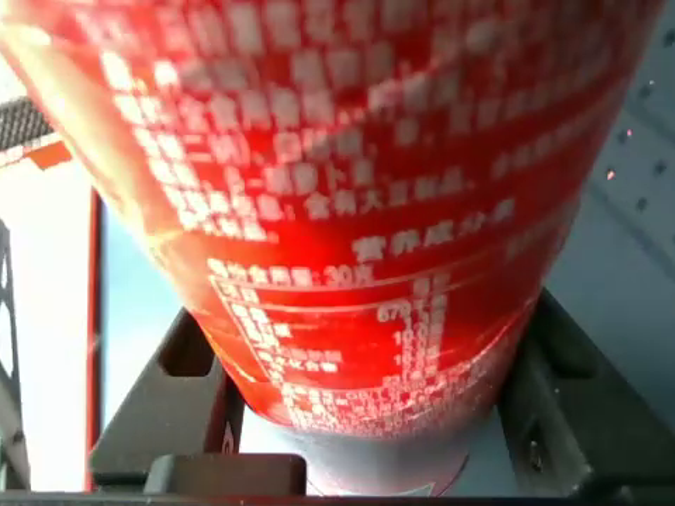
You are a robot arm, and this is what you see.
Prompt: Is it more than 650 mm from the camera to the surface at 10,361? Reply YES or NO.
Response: NO

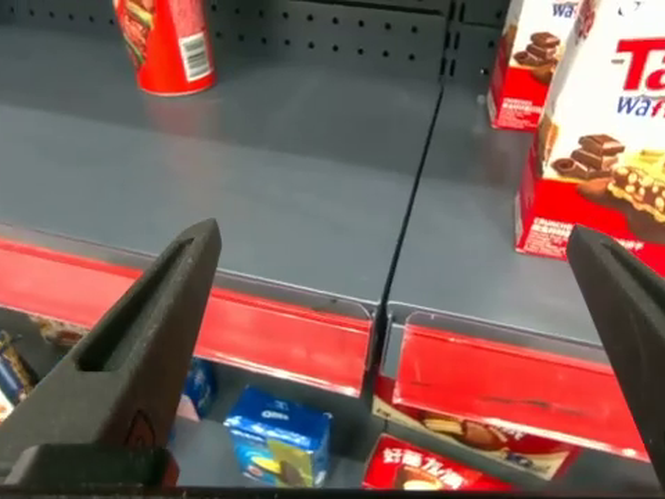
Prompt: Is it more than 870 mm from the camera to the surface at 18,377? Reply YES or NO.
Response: NO

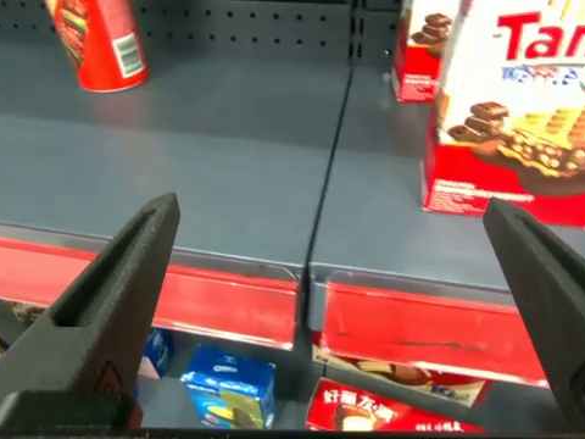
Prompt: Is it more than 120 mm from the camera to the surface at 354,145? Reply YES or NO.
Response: YES

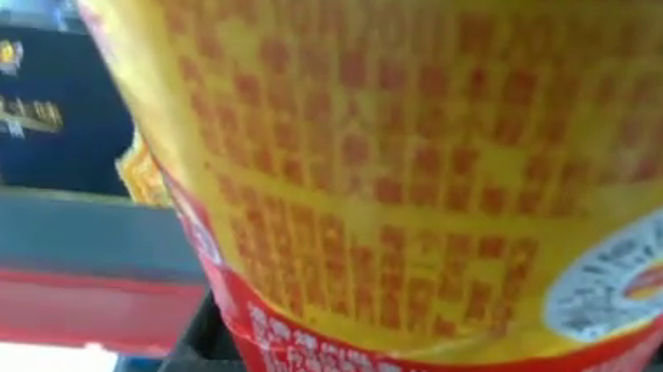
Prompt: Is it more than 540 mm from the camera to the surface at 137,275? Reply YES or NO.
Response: NO

